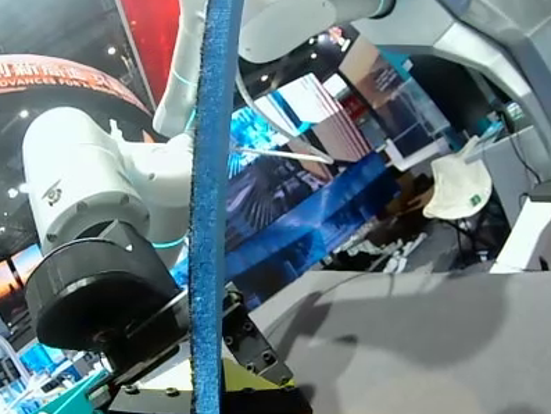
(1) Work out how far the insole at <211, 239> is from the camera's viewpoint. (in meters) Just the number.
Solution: 0.065
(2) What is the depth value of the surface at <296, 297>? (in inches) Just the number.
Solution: 29.3
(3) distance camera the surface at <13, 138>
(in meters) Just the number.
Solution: 3.553
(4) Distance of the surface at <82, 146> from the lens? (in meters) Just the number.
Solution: 0.217
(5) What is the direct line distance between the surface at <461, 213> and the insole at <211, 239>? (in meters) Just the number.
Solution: 1.941
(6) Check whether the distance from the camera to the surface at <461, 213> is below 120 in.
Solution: Yes
